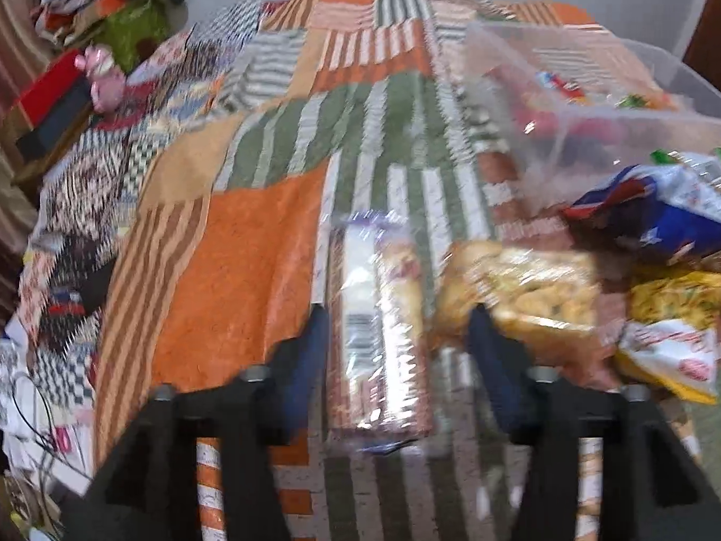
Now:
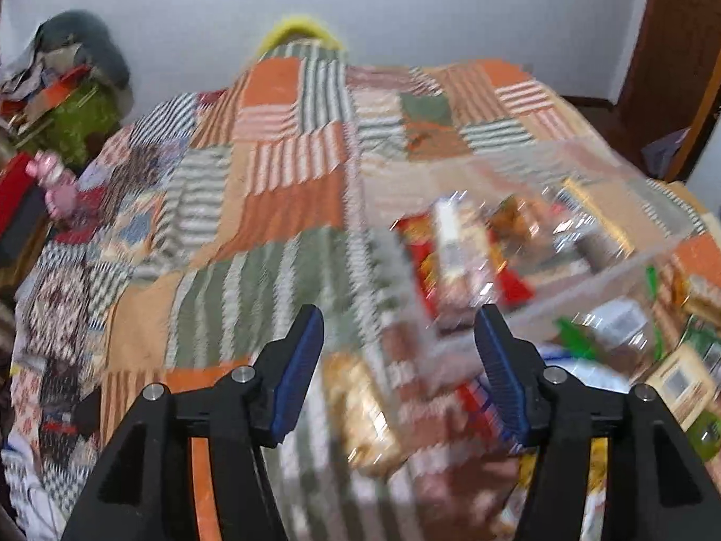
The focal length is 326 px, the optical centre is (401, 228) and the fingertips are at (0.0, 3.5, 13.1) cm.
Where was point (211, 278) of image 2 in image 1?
[284, 111]
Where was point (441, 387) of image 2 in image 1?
[543, 208]
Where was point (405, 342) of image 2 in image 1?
[501, 167]
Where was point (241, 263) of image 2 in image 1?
[322, 97]
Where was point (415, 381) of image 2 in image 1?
[513, 202]
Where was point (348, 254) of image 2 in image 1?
[437, 98]
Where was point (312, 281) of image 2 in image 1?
[404, 105]
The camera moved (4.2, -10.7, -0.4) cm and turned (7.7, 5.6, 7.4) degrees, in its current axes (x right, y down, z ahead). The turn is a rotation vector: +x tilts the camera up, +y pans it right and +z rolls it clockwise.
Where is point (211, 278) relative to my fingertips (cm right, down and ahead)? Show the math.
In image 1: (284, 111)
Lens distortion: too large to triangulate
Estimated depth ≈ 28.2 cm
Right of the camera ≈ -18.9 cm
Down from the camera ≈ 5.0 cm
From the fingertips = (right, down, depth) - fingertips = (-18.9, 5.0, 28.2) - (0.0, 3.5, 13.1) = (-18.9, 1.5, 15.1) cm
Is that point where the fingertips would close? no
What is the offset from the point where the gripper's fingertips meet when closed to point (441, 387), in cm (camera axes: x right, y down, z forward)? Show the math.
In image 1: (543, 208)
Lens distortion: too large to triangulate
Estimated depth ≈ 20.3 cm
Right of the camera ≈ 2.7 cm
Down from the camera ≈ 10.8 cm
From the fingertips = (right, down, depth) - fingertips = (2.7, 10.8, 20.3) - (0.0, 3.5, 13.1) = (2.7, 7.3, 7.2) cm
Is that point where the fingertips would close? no
